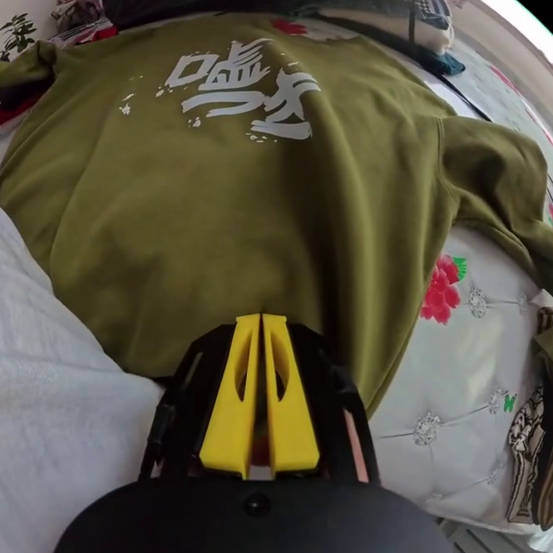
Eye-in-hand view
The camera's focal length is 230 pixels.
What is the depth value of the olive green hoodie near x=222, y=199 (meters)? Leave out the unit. 0.218
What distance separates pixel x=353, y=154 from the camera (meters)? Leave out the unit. 0.229
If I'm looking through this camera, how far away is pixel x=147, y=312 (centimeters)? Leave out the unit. 18.6
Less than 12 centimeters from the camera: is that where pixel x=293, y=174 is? Nope.
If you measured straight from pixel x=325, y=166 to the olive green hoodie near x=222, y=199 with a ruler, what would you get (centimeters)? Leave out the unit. 10.3
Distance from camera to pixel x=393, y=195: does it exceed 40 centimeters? Nope.
